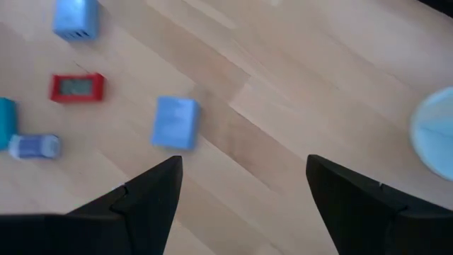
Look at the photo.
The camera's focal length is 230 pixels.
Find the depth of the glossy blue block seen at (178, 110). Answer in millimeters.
257mm
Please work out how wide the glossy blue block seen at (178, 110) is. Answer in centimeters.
4.7cm
